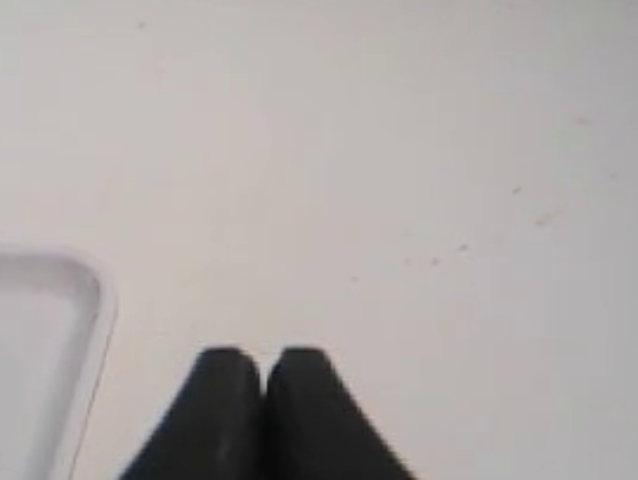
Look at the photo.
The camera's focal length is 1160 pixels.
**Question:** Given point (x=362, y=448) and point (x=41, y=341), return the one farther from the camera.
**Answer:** Point (x=41, y=341).

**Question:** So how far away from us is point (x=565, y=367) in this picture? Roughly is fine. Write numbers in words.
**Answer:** Four hundred forty-six millimetres.

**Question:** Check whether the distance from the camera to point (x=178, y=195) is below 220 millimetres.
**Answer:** Nope.

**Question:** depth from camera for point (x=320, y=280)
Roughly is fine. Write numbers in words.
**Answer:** Four hundred seventy-six millimetres.

